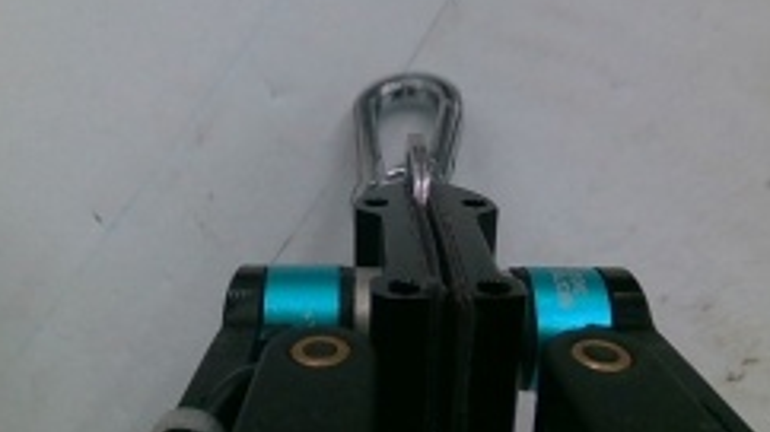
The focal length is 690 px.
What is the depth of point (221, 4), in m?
0.17
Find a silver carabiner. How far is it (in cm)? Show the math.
Position in the image: (412, 90)
Edges: (357, 138), (456, 138)
Apparent span = 456 − 357 = 99 px
Real span ≈ 2.1 cm
Depth = focal length × real span / apparent span = 690 × 2.1 / 99 = 14.6 cm
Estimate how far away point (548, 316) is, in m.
0.08
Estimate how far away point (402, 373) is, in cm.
8.2
